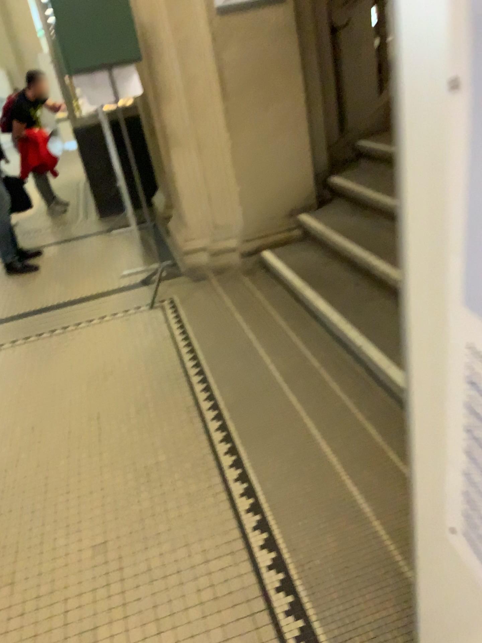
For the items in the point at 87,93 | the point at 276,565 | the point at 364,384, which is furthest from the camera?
the point at 87,93

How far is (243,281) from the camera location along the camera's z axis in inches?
143

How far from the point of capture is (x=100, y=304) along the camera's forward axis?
12.3 ft

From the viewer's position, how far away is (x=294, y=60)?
10.9 feet

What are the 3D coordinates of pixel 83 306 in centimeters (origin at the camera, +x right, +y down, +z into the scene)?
(-111, -9, 376)

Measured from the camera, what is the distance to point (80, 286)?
13.5 feet

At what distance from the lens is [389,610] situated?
4.75 feet

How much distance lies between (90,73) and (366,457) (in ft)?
8.46

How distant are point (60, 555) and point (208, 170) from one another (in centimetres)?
259

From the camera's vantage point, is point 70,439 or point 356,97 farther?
point 356,97

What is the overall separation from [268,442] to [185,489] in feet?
1.24

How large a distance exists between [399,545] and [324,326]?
134 centimetres

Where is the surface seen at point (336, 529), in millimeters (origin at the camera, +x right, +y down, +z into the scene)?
(299, 665, 1705)

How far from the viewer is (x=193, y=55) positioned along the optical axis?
3316 mm

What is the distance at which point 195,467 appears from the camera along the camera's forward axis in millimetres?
2092

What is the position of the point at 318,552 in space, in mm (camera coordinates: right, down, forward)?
(235, 710, 1645)

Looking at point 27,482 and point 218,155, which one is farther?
point 218,155

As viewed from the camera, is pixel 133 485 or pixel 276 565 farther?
pixel 133 485

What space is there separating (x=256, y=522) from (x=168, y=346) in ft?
4.57

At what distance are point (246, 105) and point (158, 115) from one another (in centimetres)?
65

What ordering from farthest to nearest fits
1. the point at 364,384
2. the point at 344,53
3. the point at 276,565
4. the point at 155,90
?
1. the point at 344,53
2. the point at 155,90
3. the point at 364,384
4. the point at 276,565

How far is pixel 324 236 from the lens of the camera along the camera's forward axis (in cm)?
335

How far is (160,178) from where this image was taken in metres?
3.85
